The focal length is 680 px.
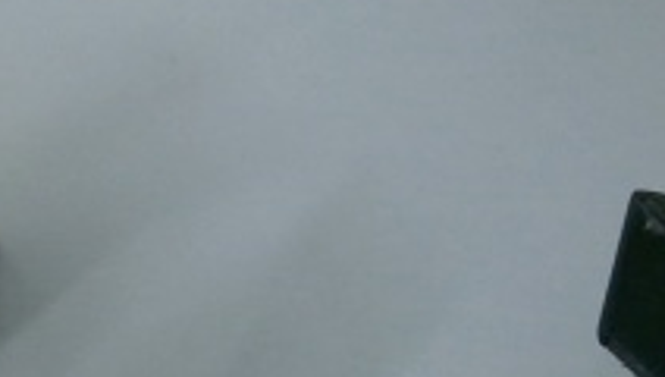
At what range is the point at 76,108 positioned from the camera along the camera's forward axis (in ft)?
0.663

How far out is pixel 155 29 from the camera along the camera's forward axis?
22.3cm

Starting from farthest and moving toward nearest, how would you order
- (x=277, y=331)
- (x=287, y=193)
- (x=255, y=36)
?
(x=255, y=36), (x=287, y=193), (x=277, y=331)

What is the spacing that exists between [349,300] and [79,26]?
0.413ft

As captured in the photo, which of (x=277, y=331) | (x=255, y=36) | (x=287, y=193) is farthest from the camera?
(x=255, y=36)

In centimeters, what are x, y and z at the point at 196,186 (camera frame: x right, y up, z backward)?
(-4.0, 0.1, -19.5)

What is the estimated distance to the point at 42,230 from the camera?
0.180m

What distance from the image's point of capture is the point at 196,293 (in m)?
0.178

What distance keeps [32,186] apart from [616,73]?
19.1 cm

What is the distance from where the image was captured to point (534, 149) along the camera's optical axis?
0.729 feet

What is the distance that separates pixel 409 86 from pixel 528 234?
6.0 centimetres

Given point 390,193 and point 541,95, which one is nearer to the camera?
point 390,193

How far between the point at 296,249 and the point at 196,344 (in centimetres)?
3.9

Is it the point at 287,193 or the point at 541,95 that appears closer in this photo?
the point at 287,193

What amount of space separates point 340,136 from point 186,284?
67 millimetres

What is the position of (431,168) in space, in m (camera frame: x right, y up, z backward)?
(0.029, 0.006, -0.212)

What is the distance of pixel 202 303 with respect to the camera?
177 mm

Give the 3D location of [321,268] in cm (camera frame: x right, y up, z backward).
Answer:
(-0.3, -2.2, -18.8)

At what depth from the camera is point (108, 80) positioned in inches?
8.24

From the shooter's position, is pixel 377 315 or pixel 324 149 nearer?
pixel 377 315

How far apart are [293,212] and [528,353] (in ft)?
0.240

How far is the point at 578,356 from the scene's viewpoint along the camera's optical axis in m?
0.188

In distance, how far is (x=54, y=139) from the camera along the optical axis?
195mm
